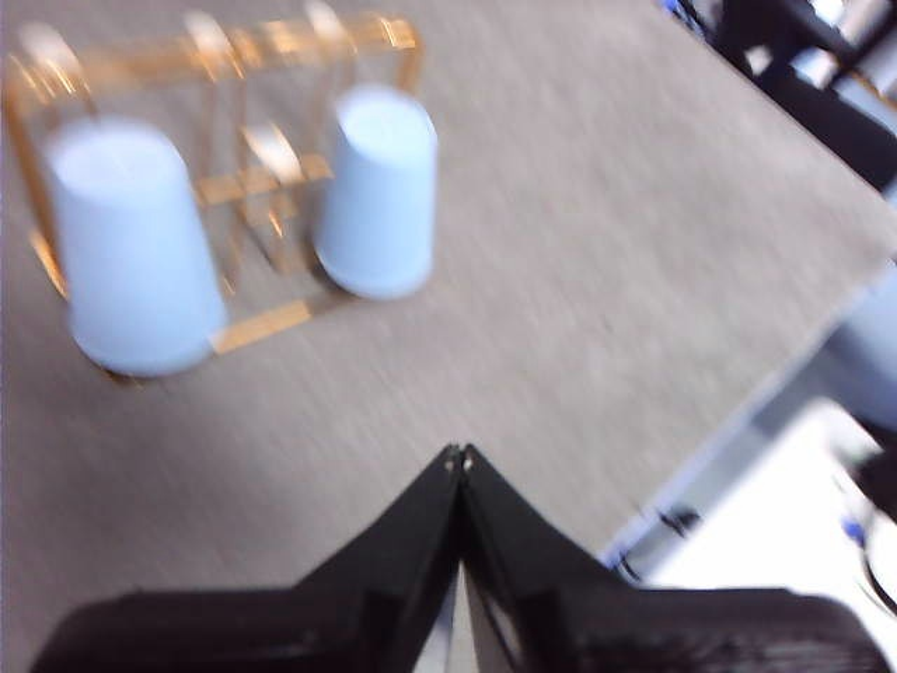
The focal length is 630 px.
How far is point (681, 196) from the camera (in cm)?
67.9
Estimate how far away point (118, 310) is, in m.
0.334
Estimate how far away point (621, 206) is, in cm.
64.1
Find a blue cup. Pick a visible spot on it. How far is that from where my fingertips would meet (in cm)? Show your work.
Where the fingertips would meet: pixel (458, 465), depth ≈ 13.3 cm
Blue cup: pixel (374, 227), depth ≈ 40.8 cm
Ahead = object depth - fingertip depth = 40.8 - 13.3 = 27.5 cm
Right of the fingertips ≈ -5.4 cm
Down from the fingertips ≈ -9.7 cm
Straight-line distance = √(ahead² + right² + down²) = √(27.5² + (-5.4)² + (-9.7)²) = 29.7 cm
